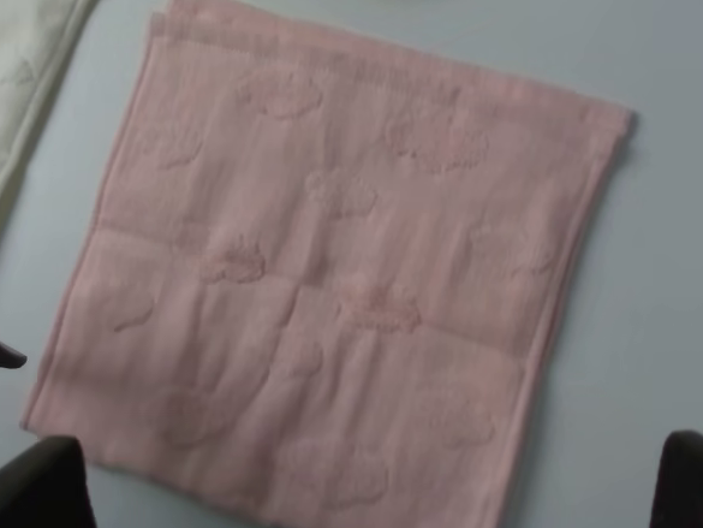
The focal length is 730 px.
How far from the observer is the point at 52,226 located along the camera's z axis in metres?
0.396

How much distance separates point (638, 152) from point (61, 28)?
31.1cm

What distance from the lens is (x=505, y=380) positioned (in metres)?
0.361

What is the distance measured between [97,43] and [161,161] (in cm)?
7.5

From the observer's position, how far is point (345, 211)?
378 millimetres

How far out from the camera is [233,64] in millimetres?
393

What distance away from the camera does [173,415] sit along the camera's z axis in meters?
0.379

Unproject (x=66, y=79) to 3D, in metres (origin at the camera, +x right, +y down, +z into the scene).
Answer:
(-0.155, -0.100, 0.401)

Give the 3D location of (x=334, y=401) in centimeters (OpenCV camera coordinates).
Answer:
(-0.8, 6.9, 36.9)

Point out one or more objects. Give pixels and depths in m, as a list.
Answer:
- cream towel (10, 52): 0.405 m
- pink towel (345, 279): 0.374 m

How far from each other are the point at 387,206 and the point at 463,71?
0.079 meters

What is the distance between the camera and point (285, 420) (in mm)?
371

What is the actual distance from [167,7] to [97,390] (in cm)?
20.9

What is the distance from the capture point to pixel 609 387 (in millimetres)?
357

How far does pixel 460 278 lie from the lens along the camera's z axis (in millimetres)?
367
